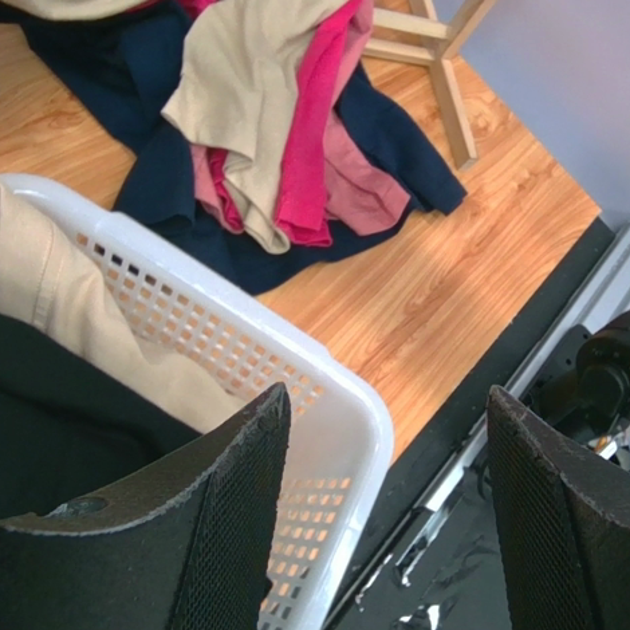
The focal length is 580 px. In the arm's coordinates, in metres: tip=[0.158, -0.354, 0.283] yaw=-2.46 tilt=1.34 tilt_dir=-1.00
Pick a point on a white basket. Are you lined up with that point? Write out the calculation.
White basket: at (189, 311)
Spot straight below the gripper: (211, 518)
Gap right in the picture ~ -0.041 m
Gap up in the picture ~ 0.102 m
Picture right, in the arm's axes = (cos(yaw), sin(yaw)) = (cos(-2.46), sin(-2.46)) = (-0.777, -0.630)
Picture up, in the arm's axes = (-sin(yaw), cos(yaw)) = (0.630, -0.777)
Move = gap right * picture right + gap up * picture up = -0.041 * (-0.777, -0.630) + 0.102 * (0.630, -0.777) = (0.096, -0.053) m
New position = tip + move = (0.158, -0.354) + (0.096, -0.053) = (0.254, -0.407) m
Length of the move = sqrt(0.096**2 + (-0.053)**2) = 0.110 m
Lined up (within 0.02 m)? 0.110 >= 0.02, so no
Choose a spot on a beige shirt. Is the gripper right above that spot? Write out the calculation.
Beige shirt: at (229, 107)
Spot straight below the gripper: (211, 518)
Gap right in the picture ~ -0.039 m (measured parallel to the ground, though from here the point appears right of the landing spot)
Gap up in the picture ~ 0.263 m
Picture right, in the arm's axes = (cos(yaw), sin(yaw)) = (cos(-2.46), sin(-2.46)) = (-0.777, -0.630)
Picture up, in the arm's axes = (-sin(yaw), cos(yaw)) = (0.630, -0.777)
Move = gap right * picture right + gap up * picture up = -0.039 * (-0.777, -0.630) + 0.263 * (0.630, -0.777) = (0.196, -0.180) m
New position = tip + move = (0.158, -0.354) + (0.196, -0.180) = (0.354, -0.534) m
Length of the move = sqrt(0.196**2 + (-0.180)**2) = 0.266 m
Lined up (within 0.02 m)? 0.266 >= 0.02, so no
